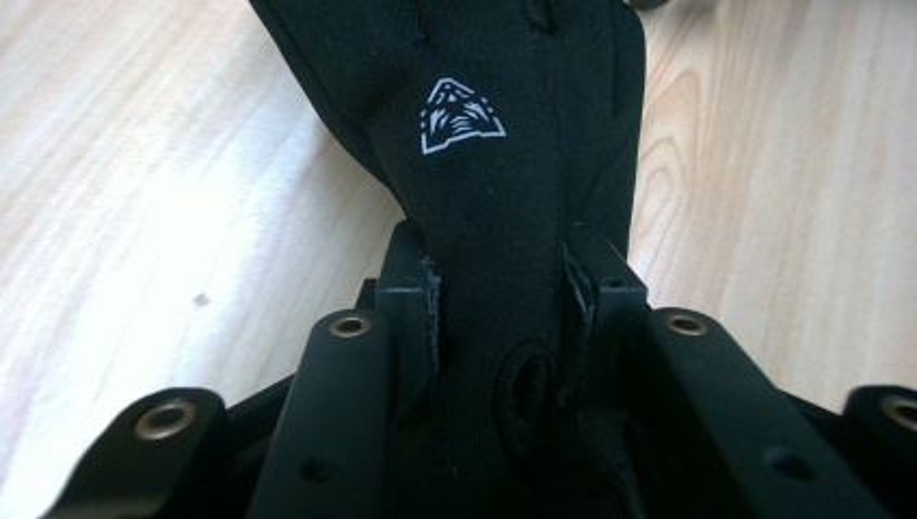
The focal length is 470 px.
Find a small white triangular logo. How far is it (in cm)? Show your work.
Location: (461, 113)
Endpoints: (420, 120), (489, 103)
Size in the image = √((489 − 420)² + (120 − 103)²) = 71 px
Physical size ≈ 1.5 cm
Depth = focal length × physical size / size in the image = 470 × 1.5 / 71 = 9.9 cm
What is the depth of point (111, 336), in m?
0.131
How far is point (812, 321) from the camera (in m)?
0.171
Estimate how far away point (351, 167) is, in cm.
16.1
